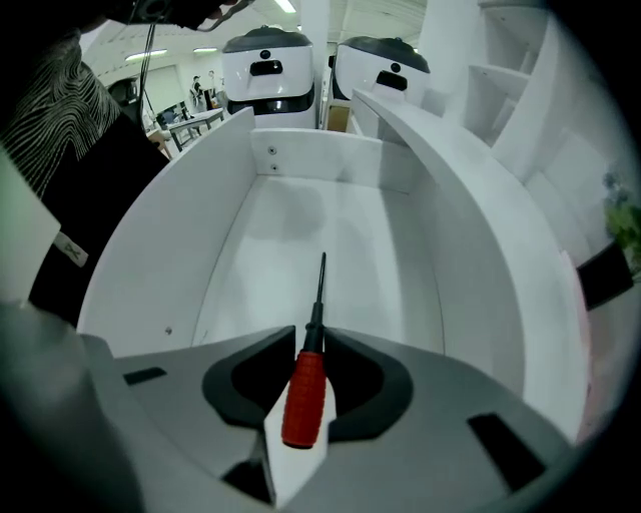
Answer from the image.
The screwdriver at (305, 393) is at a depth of 8.0 centimeters.
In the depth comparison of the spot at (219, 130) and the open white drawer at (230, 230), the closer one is the spot at (219, 130).
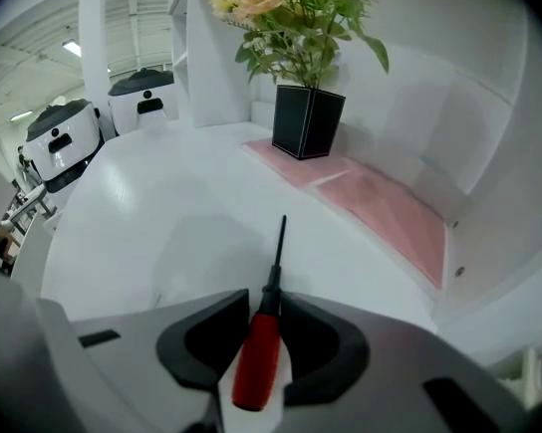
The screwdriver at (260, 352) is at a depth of 7.8 centimeters.
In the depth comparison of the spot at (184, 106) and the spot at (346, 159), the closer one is the spot at (346, 159).
